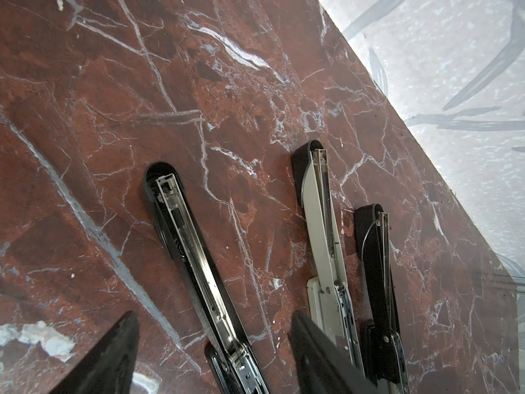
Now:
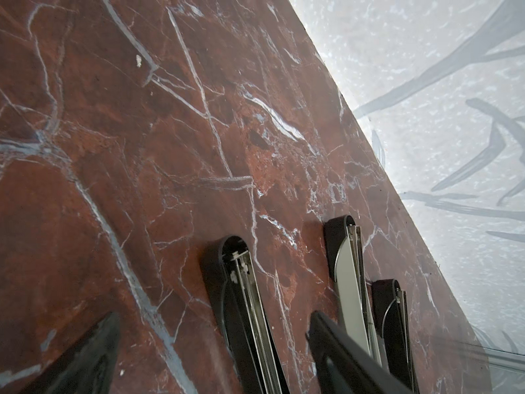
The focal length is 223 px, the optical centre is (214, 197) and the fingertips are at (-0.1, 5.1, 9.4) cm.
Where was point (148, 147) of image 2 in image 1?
[79, 89]
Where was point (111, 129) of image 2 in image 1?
[38, 75]
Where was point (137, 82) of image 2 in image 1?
[61, 26]
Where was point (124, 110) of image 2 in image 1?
[50, 56]
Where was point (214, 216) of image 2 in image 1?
[156, 150]
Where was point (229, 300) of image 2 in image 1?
[162, 217]
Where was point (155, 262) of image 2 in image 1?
[96, 191]
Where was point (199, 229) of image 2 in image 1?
[141, 162]
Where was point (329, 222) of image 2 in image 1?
[296, 151]
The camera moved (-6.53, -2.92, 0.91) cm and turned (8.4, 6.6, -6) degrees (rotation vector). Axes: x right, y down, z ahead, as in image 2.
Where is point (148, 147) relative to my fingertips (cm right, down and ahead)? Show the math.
Match in image 1: (79, 89)
Lens distortion: small
With the camera's turn undone = (79, 89) rotated by (-8.4, -6.6, 6) degrees = (62, 106)
Shift in x = 62 - 148 = -86 px
Pixels from centre = 62 - 214 = -152 px
Depth = (focal length * move right - pixels from centre * move ahead) / shift = (223 * (-6.53) - (-152) * 0.91) / (-86) = (-1456.19 - (-138.32)) / (-86) = -1317.87 / (-86) = 15.3 cm
Right of the camera ≈ -4.5 cm
Down from the camera ≈ -3.2 cm
From the fingertips = (right, down, depth) - fingertips = (-4.5, -3.2, 15.3) - (-0.1, 5.1, 9.4) = (-4.4, -8.3, 5.9) cm
Would the fingertips close on that exact spot? no
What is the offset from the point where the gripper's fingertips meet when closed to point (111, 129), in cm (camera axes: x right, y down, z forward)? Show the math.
Match in image 1: (38, 75)
Lens distortion: small
With the camera's turn undone = (38, 75) rotated by (-8.4, -6.6, 6) degrees = (21, 86)
Shift in x = 21 - 111 = -90 px
Pixels from centre = 21 - 214 = -193 px
Depth = (focal length * move right - pixels from centre * move ahead) / shift = (223 * (-6.53) - (-193) * 0.91) / (-90) = (-1456.19 - (-175.63)) / (-90) = -1280.56 / (-90) = 14.2 cm
Right of the camera ≈ -6.6 cm
Down from the camera ≈ -4.0 cm
From the fingertips = (right, down, depth) - fingertips = (-6.6, -4.0, 14.2) - (-0.1, 5.1, 9.4) = (-6.5, -9.1, 4.8) cm
Would the fingertips close on that exact spot? no
